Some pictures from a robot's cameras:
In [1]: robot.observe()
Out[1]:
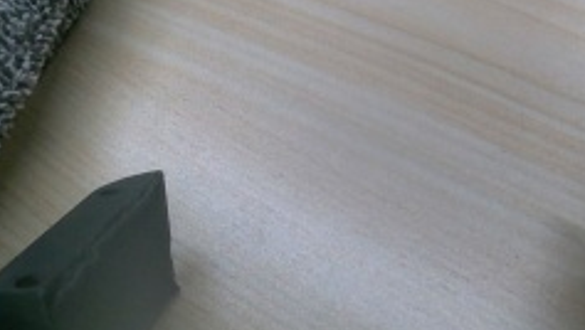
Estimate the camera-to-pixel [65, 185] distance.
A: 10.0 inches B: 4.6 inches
B
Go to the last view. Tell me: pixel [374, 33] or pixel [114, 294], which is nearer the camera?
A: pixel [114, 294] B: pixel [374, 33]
A
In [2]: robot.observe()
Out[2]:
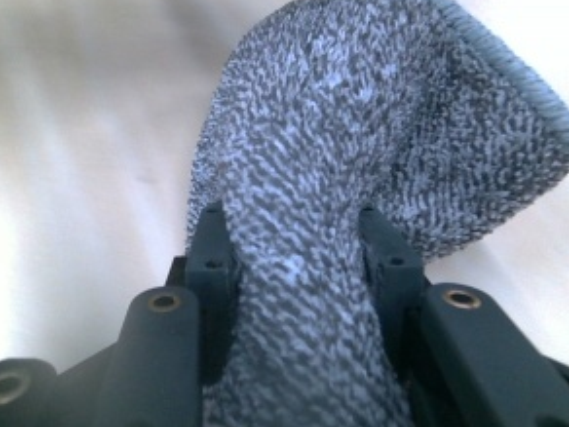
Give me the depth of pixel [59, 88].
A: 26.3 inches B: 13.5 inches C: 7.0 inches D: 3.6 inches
C
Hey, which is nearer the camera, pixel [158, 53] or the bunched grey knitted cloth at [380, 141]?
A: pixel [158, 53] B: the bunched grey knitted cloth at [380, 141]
B
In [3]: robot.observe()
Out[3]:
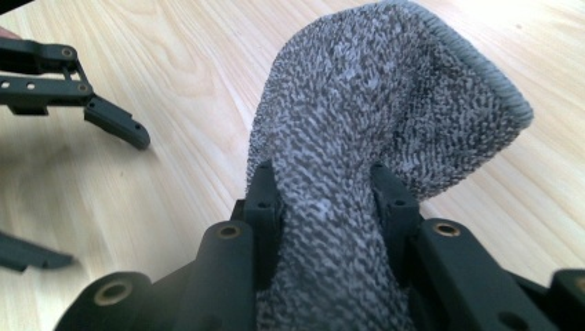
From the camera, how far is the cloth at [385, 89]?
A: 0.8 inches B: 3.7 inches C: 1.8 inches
B
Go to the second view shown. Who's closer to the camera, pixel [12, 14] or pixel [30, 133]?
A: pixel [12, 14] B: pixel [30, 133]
B
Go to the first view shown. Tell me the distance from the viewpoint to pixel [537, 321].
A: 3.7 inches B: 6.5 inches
A
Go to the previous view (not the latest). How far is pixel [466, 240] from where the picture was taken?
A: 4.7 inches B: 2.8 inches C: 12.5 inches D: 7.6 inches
A
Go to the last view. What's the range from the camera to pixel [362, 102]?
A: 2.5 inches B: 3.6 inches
B
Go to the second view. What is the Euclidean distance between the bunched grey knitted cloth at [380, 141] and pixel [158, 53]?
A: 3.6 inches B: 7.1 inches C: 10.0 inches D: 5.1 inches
D
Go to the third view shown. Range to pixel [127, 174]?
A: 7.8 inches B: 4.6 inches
A
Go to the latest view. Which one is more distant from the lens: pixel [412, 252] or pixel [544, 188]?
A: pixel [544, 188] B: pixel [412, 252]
A
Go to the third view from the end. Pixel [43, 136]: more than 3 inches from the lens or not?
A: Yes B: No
A
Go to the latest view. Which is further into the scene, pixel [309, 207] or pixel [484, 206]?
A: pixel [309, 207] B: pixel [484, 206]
B
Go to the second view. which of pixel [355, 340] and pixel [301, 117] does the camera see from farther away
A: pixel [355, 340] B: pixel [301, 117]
B
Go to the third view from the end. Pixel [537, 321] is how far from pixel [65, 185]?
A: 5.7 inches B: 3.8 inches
B
